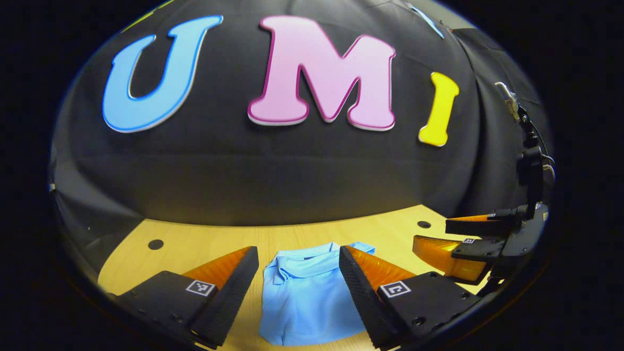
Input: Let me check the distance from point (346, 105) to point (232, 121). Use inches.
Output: 9.2
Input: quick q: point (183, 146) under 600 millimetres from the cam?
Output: yep
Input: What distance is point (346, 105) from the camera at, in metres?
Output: 0.328
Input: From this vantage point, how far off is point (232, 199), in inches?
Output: 14.7
